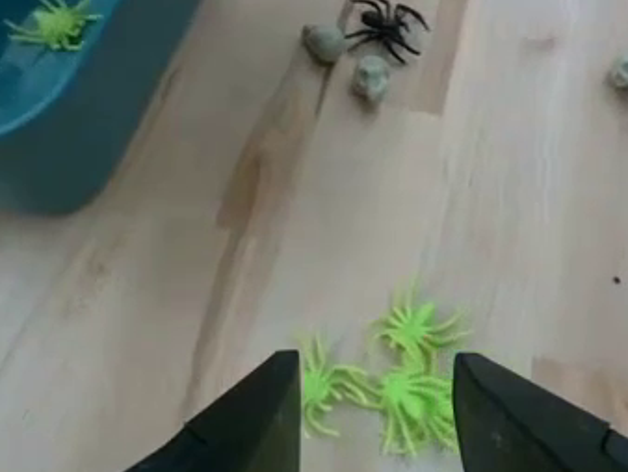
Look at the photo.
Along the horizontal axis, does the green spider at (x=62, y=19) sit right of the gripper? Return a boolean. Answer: false
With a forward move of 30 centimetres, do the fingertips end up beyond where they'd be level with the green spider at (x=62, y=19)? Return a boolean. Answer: true
